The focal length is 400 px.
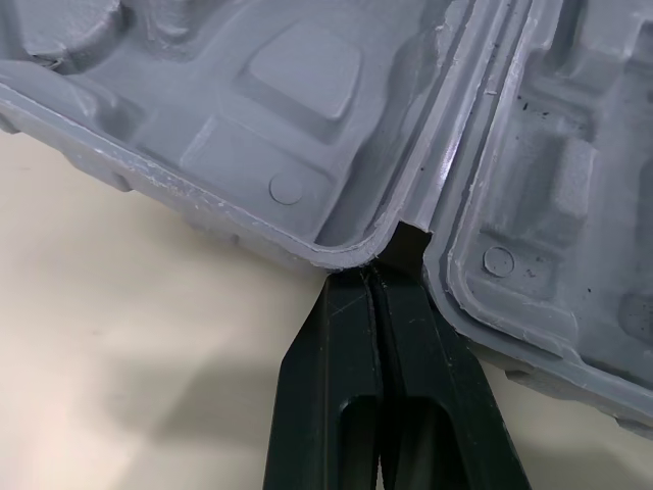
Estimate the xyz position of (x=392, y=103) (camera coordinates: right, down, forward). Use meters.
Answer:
(0.017, -0.040, 0.111)

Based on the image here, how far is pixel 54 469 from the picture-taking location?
0.282ft

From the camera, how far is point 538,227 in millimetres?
100

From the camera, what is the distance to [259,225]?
75 millimetres

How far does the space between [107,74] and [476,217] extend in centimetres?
9.3

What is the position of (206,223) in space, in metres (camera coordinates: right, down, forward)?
(-0.025, -0.005, 0.083)

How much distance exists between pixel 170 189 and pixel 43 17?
2.03 inches

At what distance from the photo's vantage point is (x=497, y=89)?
0.105 meters

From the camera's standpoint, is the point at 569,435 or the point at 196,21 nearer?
the point at 569,435

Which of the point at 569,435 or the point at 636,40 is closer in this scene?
the point at 569,435

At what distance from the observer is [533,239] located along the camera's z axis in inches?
3.91

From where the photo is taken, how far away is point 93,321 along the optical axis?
0.098m

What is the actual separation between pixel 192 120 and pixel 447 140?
0.205 feet

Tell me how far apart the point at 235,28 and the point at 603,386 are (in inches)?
4.88

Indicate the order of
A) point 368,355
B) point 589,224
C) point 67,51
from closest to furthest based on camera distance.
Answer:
point 368,355
point 67,51
point 589,224

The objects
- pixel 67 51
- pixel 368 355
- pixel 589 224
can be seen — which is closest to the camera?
pixel 368 355

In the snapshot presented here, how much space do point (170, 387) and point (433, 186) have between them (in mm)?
76

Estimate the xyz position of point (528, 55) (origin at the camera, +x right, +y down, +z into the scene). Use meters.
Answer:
(0.056, -0.054, 0.113)

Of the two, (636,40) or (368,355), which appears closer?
(368,355)

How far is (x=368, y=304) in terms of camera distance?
69mm

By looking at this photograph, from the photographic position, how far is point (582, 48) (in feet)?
0.397

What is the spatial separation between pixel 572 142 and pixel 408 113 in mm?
50

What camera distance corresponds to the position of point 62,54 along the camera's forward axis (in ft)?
0.280
